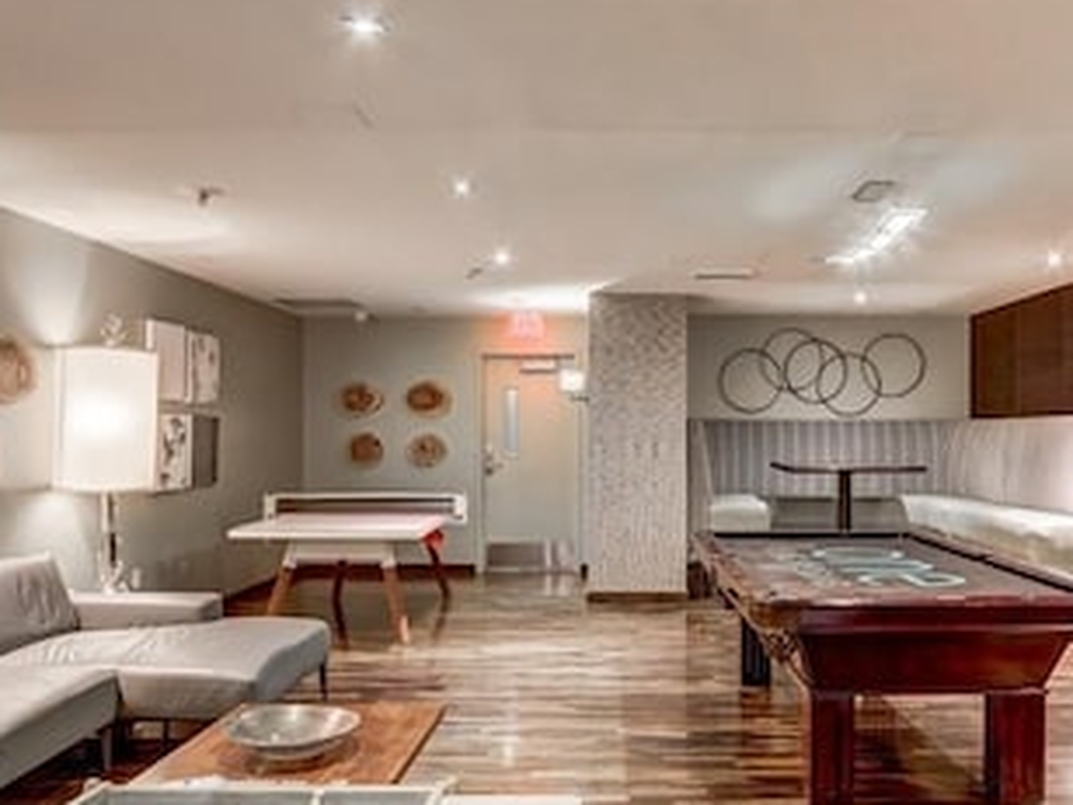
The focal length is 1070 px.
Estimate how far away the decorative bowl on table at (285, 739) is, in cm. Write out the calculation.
Opposite edges: (224, 733), (360, 726)
Physical size: about 34.9 cm
Size in the image = sqrt((360 - 224)^2 + (733 - 726)^2) = 136 px
Depth = focal length * physical size / size in the image = 1070 * 34.9 / 136 = 274.6 cm
